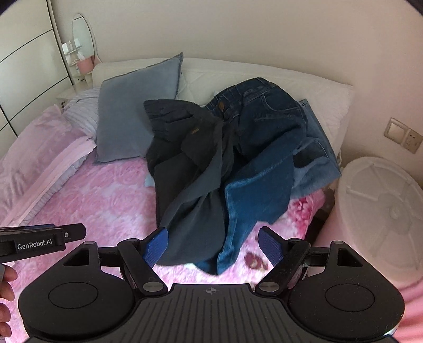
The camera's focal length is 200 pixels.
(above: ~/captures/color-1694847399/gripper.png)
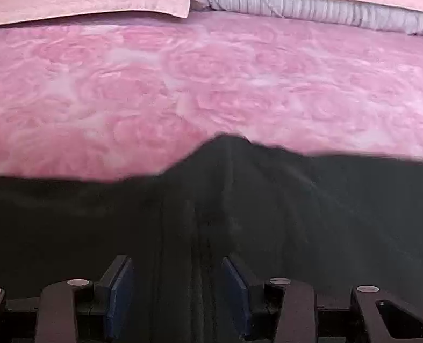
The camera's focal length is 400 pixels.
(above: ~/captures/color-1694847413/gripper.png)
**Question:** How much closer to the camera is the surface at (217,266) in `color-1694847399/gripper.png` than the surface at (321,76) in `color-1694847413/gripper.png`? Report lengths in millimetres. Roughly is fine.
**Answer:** 129

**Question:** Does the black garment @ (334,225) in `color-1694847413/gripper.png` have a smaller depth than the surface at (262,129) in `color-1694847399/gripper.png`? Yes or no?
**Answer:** Yes.

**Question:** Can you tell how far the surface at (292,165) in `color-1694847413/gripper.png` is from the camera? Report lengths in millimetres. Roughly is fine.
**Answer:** 263

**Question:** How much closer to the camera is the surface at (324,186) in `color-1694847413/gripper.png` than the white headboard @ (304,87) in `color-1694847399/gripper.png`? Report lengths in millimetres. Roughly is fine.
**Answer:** 268

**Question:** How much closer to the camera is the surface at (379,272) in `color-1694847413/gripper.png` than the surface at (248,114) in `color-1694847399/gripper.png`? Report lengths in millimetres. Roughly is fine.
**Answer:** 308

